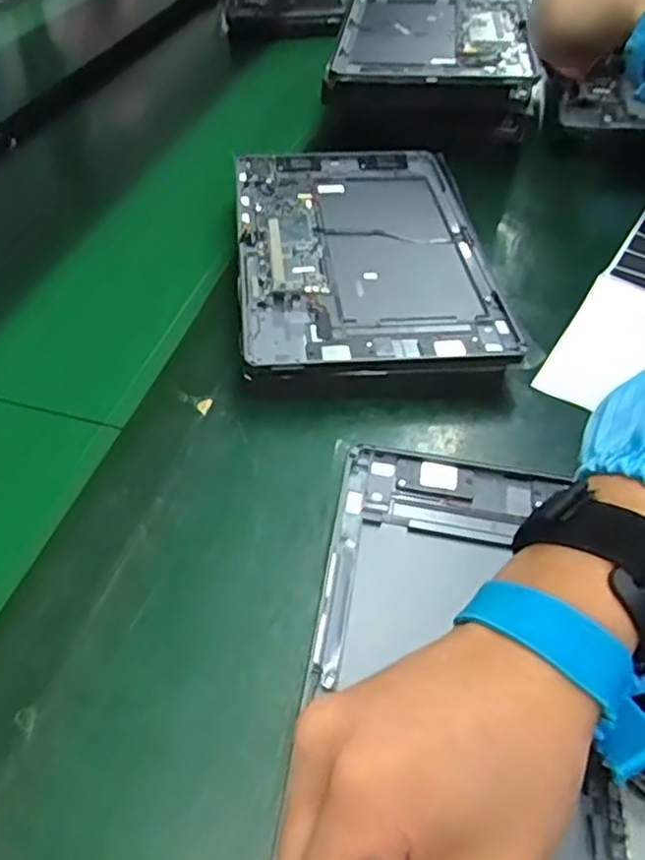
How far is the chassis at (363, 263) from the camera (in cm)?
49.6
